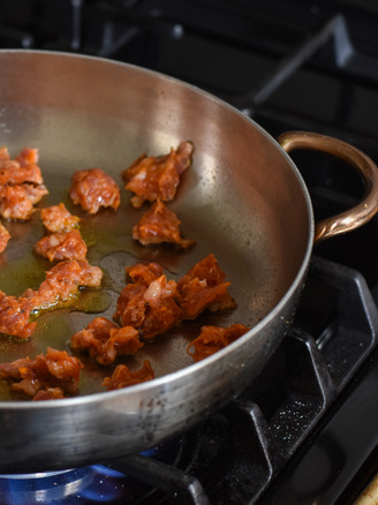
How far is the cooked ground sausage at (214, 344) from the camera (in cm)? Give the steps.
Opposite edges: (190, 356), (242, 324)
Physical size ~ 3.0 cm
Size in the image = sqrt((242 - 190)**2 + (356 - 324)**2) = 61 px
Focal length ~ 1780 px
Distance = focal length * physical size / size in the image = 1780 * 3.0 / 61 = 87.5 cm
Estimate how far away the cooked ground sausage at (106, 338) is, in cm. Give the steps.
Opposite edges: (76, 332), (137, 352)
Physical size ~ 3.2 cm
Size in the image = sqrt((137 - 76)**2 + (352 - 332)**2) = 64 px
Distance = focal length * physical size / size in the image = 1780 * 3.2 / 64 = 89.0 cm
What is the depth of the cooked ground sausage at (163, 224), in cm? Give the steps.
Opposite edges: (151, 204), (193, 245)
Physical size ~ 3.1 cm
Size in the image = sqrt((193 - 151)**2 + (245 - 204)**2) = 59 px
Distance = focal length * physical size / size in the image = 1780 * 3.1 / 59 = 93.5 cm
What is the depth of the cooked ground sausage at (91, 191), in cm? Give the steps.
Opposite edges: (69, 193), (120, 193)
Physical size ~ 2.8 cm
Size in the image = 120 - 69 = 51 px
Distance = focal length * physical size / size in the image = 1780 * 2.8 / 51 = 97.7 cm
